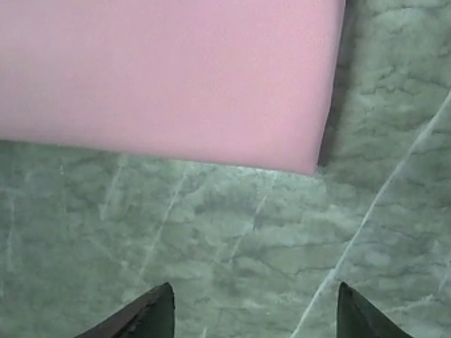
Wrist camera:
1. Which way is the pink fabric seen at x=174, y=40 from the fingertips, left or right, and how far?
0.031 m left, approximately.
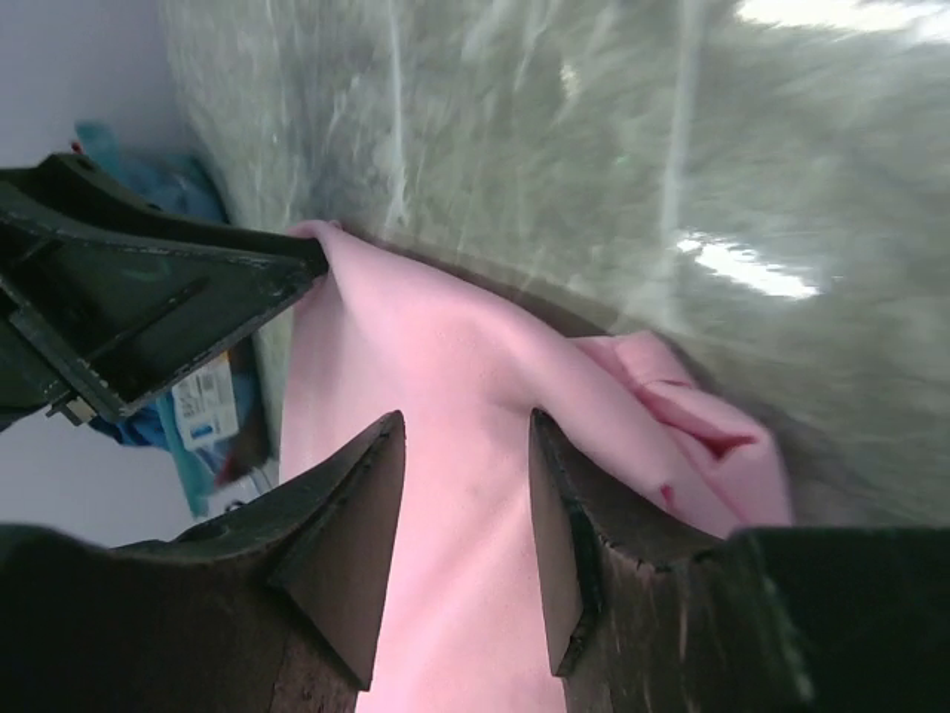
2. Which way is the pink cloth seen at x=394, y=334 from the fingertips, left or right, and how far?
0.026 m left, approximately.
